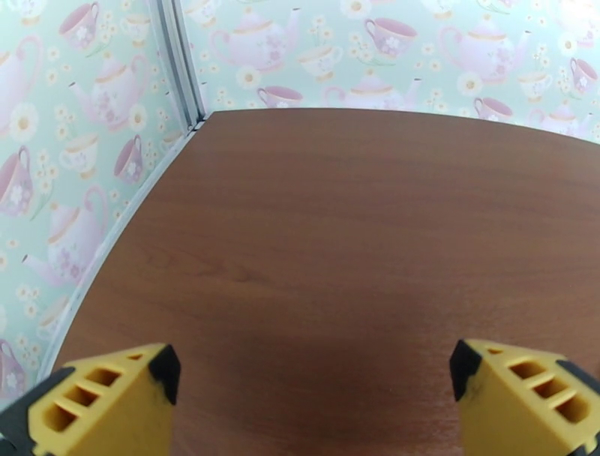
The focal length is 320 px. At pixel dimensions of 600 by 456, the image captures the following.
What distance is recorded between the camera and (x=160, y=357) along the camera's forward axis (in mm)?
79

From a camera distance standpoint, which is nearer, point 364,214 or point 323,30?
point 364,214

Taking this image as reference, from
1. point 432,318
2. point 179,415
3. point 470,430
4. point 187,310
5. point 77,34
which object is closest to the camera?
point 470,430

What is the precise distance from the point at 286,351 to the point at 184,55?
436 millimetres

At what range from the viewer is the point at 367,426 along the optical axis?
0.474ft

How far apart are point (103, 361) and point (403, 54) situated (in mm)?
438

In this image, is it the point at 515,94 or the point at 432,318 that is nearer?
the point at 432,318

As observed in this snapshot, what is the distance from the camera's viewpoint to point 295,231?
25.9cm

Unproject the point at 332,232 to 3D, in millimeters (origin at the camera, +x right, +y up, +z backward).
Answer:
(19, -15, -255)

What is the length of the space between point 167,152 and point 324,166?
271 mm

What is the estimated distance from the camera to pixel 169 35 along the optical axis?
37.3 cm

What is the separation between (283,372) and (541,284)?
20.4cm

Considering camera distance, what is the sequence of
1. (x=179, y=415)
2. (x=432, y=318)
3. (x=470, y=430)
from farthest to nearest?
(x=432, y=318) > (x=179, y=415) > (x=470, y=430)

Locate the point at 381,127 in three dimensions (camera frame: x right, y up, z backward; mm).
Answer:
(89, 107, -371)

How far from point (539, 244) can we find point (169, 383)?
0.283 meters

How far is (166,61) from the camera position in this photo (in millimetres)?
397

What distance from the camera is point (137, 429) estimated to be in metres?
0.055

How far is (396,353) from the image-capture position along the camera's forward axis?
17.6 cm

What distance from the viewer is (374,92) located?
0.418 metres

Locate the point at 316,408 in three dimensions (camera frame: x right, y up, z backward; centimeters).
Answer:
(0.5, -11.1, -15.6)

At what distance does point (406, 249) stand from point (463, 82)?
290mm

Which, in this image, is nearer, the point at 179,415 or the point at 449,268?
the point at 179,415

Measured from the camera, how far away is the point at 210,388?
166 mm
